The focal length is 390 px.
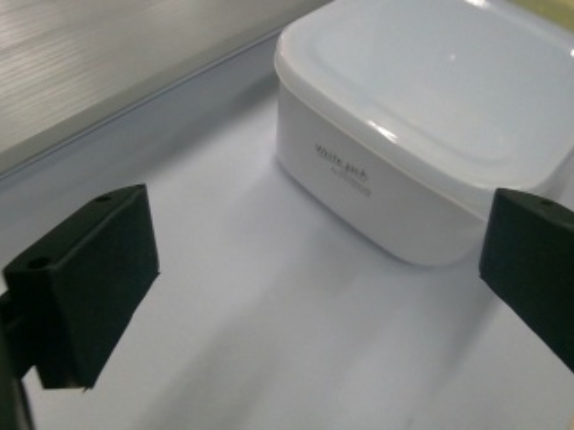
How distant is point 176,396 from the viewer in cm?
13.5

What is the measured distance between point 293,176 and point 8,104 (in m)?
0.138

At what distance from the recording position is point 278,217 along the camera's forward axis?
0.180m

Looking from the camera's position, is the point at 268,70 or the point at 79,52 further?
the point at 268,70

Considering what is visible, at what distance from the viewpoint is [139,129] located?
0.662 feet

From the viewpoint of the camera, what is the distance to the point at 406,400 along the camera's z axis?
14.0cm

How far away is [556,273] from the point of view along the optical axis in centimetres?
7.8

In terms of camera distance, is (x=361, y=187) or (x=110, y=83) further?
(x=110, y=83)

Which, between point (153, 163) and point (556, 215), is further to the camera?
point (153, 163)

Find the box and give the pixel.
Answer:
[440,117]

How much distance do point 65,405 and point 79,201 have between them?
8.5cm

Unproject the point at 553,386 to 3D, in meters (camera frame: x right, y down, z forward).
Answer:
(0.103, 0.066, 0.147)

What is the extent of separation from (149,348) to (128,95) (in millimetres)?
127

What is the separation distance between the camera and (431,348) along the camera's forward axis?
0.151 metres

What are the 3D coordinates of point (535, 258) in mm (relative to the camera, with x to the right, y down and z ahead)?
(54, 10, 83)

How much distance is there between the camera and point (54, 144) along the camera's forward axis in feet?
0.598

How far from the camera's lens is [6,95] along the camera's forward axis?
0.612 feet

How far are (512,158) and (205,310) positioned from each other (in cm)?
12.3
